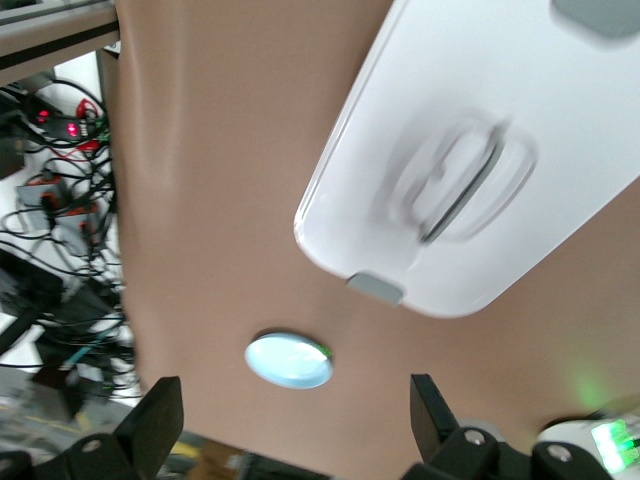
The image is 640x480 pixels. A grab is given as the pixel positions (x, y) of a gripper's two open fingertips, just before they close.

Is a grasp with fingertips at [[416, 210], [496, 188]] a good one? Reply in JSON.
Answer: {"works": true}

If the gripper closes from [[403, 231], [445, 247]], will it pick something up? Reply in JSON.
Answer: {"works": false, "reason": "slips"}

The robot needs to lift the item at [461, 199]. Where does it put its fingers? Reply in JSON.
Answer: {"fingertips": [[443, 192], [473, 205]]}

